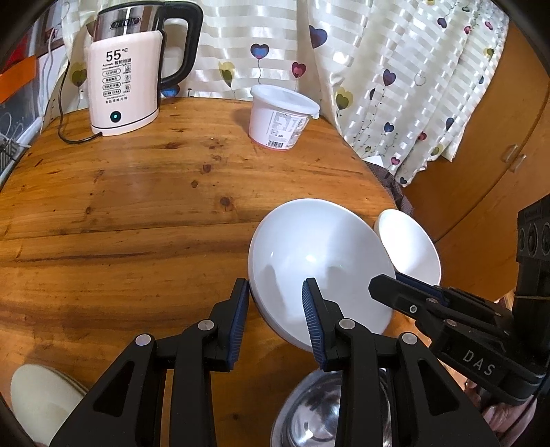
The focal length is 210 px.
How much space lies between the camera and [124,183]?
0.213 meters

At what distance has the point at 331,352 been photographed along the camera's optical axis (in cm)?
6.6

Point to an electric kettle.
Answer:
[124, 69]

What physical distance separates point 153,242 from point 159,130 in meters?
0.226

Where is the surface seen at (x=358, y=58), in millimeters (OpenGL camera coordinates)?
(232, 467, -395)

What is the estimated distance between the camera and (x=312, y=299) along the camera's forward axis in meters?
0.096

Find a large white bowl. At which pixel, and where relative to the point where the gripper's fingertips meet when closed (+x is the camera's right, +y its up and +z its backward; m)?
(320, 261), offset (0.039, 0.009, -0.041)

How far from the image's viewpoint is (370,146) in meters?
0.786

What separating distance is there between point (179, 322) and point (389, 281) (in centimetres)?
16.5

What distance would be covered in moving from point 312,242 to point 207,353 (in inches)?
4.83

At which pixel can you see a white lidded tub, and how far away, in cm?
(282,117), 28.5 cm

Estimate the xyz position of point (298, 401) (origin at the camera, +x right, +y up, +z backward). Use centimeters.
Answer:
(1.9, -12.7, -11.7)

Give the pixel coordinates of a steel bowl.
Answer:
[327, 413]

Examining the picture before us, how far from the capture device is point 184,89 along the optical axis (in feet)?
1.251

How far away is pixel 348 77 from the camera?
0.469 m

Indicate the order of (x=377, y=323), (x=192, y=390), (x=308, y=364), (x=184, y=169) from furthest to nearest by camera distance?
(x=184, y=169) > (x=308, y=364) > (x=377, y=323) > (x=192, y=390)

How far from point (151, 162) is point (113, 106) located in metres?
0.138

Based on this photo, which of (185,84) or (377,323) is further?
(185,84)

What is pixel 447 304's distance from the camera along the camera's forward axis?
0.109 m

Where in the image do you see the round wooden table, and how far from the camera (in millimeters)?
(138, 206), 201 millimeters

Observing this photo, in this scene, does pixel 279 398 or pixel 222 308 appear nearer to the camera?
pixel 222 308

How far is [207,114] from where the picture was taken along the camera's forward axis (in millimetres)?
365

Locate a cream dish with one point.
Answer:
[41, 395]
